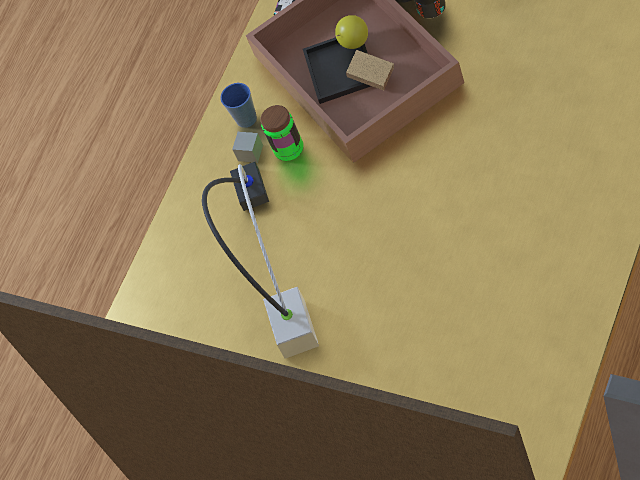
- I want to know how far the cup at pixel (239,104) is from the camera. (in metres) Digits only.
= 3.56
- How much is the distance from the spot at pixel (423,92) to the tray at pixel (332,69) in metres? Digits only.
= 0.26
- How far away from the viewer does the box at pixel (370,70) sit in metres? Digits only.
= 3.49
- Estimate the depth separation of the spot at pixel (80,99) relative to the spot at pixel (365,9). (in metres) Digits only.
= 0.89
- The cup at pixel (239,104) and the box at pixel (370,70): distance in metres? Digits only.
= 0.30
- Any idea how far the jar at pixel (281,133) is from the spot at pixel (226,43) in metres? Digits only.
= 1.18
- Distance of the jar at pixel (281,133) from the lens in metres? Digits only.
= 3.39
